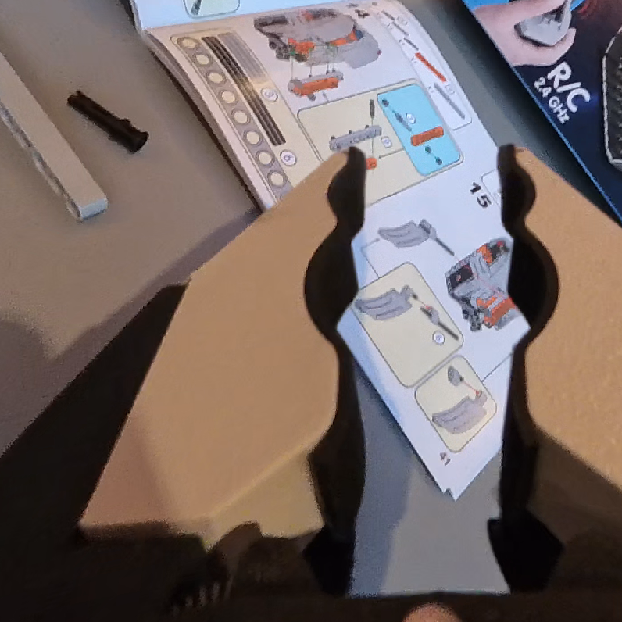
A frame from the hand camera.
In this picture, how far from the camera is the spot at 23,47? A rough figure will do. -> 20 cm
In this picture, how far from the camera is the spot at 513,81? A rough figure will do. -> 30 cm
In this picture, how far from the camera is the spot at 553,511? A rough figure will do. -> 7 cm
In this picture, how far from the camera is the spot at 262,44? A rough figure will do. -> 23 cm
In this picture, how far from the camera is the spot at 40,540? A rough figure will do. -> 7 cm
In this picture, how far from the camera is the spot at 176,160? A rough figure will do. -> 21 cm
